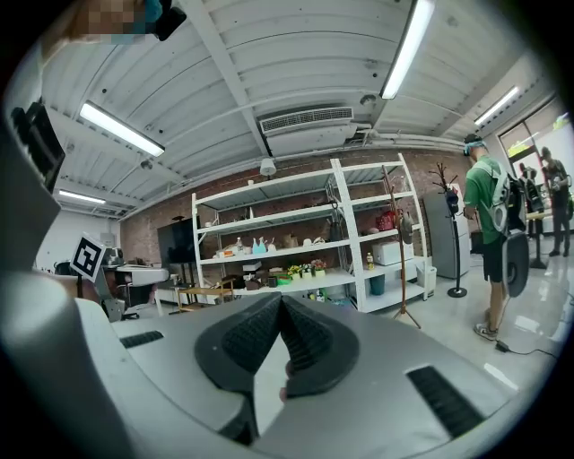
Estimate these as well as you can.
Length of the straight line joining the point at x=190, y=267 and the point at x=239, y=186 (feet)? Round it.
6

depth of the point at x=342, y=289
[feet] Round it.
6

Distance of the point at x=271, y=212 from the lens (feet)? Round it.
7

